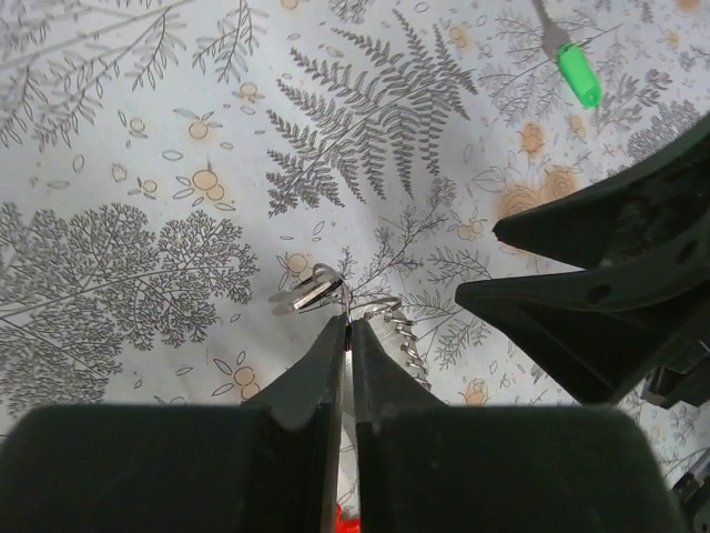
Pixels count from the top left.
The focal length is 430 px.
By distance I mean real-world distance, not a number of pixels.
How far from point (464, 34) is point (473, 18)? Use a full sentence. The 3D distance between point (473, 18) and point (464, 34) comes to 0.6 inches.
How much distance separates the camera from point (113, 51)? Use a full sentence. Relative to the camera, point (113, 51) sits at a depth of 7.6 inches.
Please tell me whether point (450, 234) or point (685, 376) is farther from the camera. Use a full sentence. Of the two, point (450, 234) and point (685, 376), the farther is point (450, 234).
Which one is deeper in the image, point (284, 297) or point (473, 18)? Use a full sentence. Of point (473, 18) and point (284, 297), the one with the larger depth is point (473, 18).
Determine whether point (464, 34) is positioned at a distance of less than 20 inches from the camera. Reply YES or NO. YES
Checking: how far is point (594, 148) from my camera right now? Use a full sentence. Measured from the camera, point (594, 148) is 12.1 inches away.
